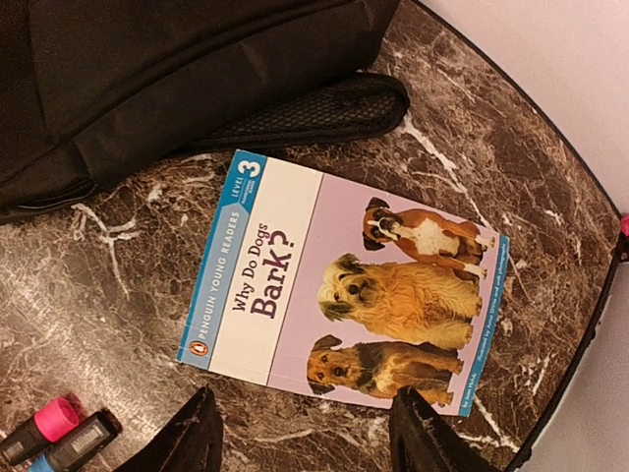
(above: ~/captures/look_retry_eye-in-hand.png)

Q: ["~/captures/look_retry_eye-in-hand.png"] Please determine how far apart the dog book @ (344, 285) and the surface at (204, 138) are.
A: I get 14.3cm.
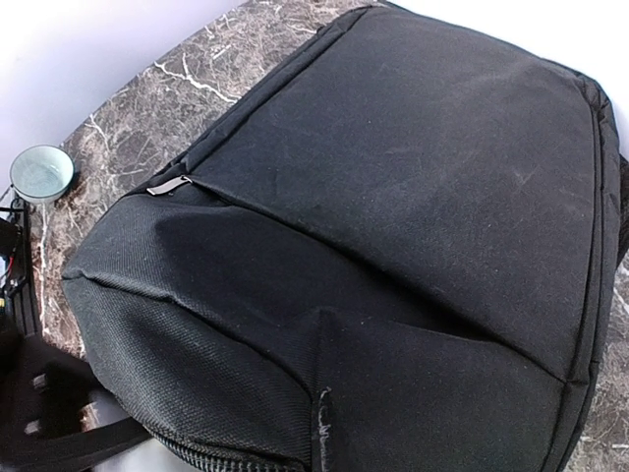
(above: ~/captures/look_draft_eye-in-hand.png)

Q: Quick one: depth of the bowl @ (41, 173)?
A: The camera is 44.4cm from the bowl @ (41, 173).
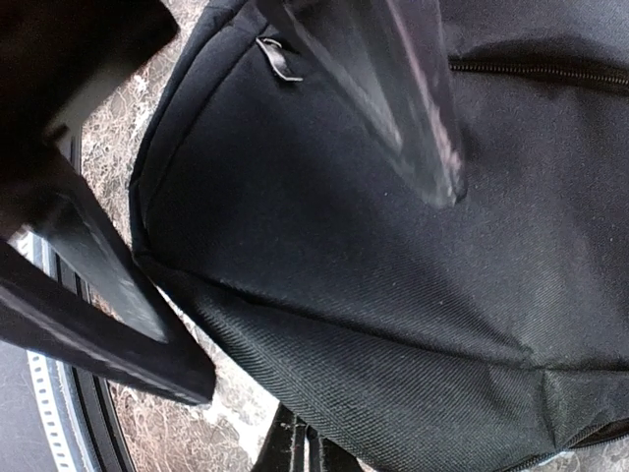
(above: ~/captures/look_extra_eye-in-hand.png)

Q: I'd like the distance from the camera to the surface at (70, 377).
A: Estimated at 22.7cm.
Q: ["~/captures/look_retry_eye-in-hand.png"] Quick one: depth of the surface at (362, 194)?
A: About 23.3cm from the camera.
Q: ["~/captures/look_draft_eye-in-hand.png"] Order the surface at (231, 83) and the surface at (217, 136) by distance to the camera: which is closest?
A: The surface at (217, 136) is closer to the camera.
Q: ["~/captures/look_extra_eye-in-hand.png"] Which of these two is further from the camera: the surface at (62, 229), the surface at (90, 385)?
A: The surface at (90, 385) is deeper.
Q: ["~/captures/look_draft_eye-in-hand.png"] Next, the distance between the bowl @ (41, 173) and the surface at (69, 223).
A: That's roughly 12.4cm.
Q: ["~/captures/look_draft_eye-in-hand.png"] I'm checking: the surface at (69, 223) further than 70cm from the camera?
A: no
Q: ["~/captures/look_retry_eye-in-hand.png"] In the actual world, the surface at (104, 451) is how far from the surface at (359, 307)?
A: Close to 22.8cm.
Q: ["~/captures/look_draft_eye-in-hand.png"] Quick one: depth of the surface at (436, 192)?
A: It's roughly 18.8cm from the lens.
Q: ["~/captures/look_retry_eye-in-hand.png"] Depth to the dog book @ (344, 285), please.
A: The camera is 22.5cm from the dog book @ (344, 285).
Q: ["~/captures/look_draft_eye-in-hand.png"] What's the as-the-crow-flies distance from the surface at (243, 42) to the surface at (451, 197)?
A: It comes to 46.1cm.
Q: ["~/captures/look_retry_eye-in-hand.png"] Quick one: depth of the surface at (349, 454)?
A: Roughly 21.5cm.
